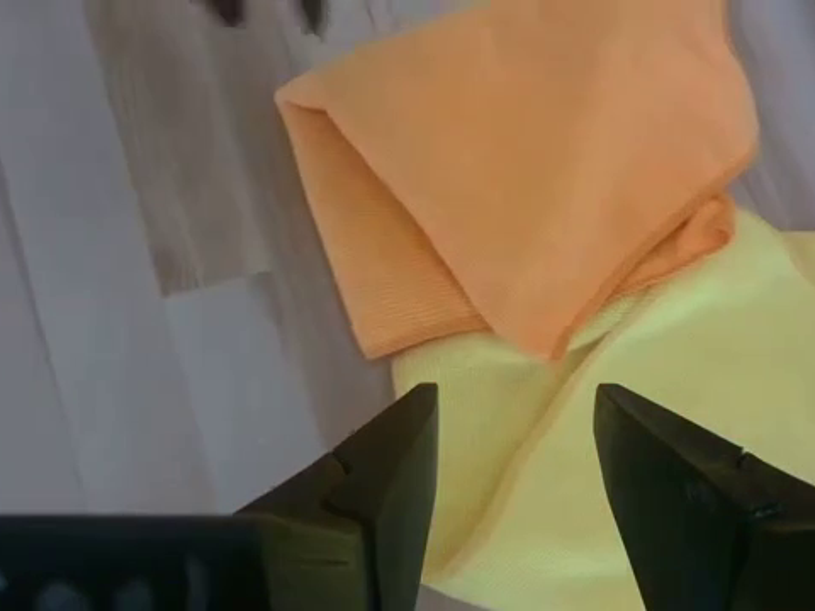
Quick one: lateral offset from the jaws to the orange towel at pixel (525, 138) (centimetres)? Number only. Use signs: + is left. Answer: -1.7
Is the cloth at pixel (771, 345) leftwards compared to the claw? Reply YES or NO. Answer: NO
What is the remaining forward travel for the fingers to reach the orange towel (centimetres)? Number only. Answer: 17.9
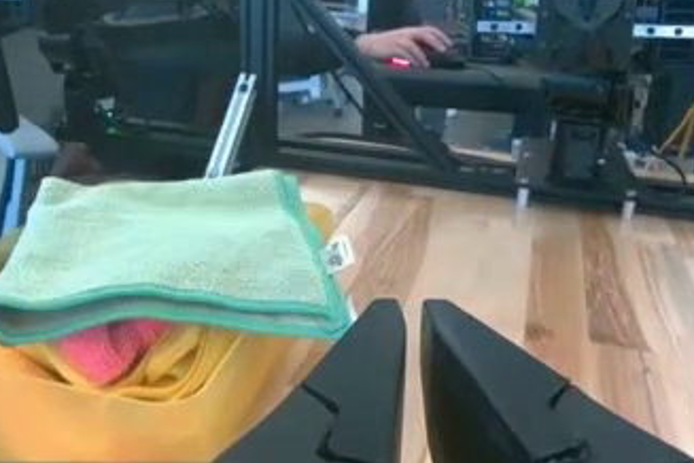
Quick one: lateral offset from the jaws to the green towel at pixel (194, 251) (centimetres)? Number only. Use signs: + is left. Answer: 9.3
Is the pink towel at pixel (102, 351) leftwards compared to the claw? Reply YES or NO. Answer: YES
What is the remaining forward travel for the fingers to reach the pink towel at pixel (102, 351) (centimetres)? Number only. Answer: 18.7
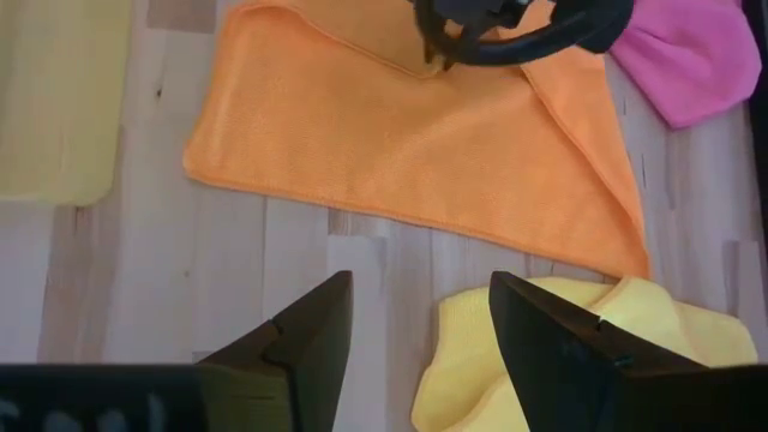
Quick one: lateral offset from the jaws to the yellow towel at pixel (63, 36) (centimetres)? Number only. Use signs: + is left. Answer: 23.2
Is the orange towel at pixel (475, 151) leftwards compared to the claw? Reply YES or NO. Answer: NO
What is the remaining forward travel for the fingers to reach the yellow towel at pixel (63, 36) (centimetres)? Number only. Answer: 19.4
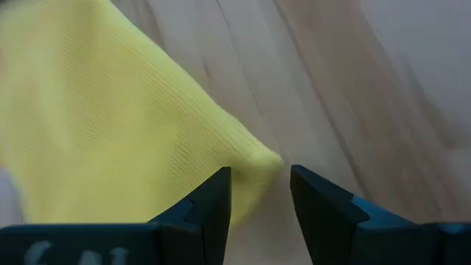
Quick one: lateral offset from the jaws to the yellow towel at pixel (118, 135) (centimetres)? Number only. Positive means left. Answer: 8.6
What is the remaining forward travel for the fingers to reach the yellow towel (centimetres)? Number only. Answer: 4.4
